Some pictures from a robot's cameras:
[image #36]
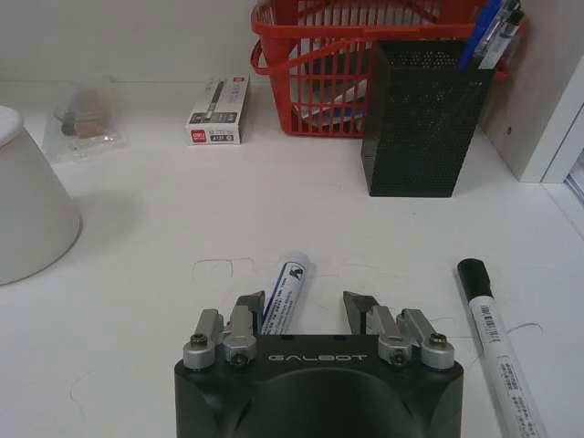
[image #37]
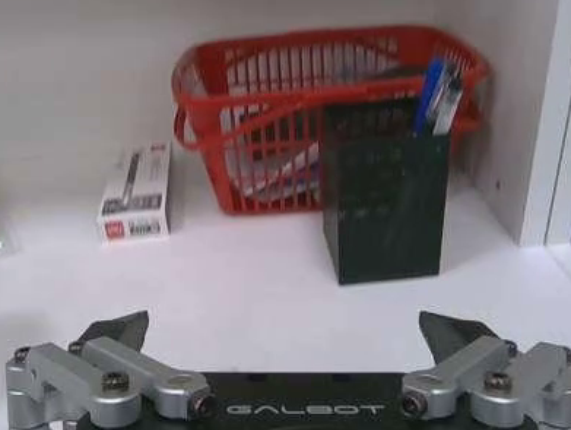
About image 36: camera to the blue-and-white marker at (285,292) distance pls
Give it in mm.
217 mm
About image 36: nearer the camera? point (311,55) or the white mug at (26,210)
the white mug at (26,210)
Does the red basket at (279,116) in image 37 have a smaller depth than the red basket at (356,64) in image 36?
no
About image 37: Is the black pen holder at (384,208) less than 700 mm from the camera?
yes
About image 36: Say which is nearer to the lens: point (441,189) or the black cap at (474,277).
the black cap at (474,277)
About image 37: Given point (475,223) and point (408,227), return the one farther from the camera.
point (475,223)
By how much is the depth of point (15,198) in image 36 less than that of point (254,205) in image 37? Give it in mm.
259 mm
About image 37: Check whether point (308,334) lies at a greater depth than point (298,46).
no
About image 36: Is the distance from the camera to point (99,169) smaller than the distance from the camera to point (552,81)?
no
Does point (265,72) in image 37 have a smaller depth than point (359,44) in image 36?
no
